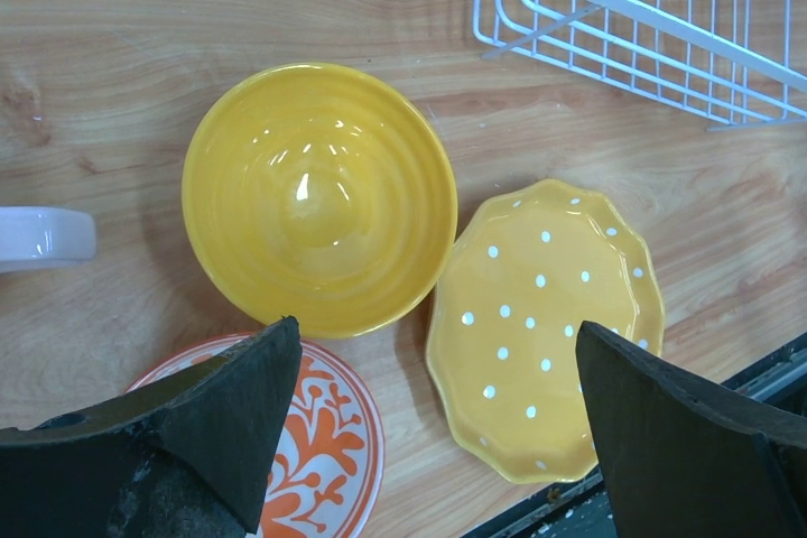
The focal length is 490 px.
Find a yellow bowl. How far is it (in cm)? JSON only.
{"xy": [319, 189], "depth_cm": 24.6}
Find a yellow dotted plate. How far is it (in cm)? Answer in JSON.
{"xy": [547, 269], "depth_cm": 32.6}
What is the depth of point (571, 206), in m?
0.33
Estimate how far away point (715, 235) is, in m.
0.43
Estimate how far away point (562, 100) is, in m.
0.35
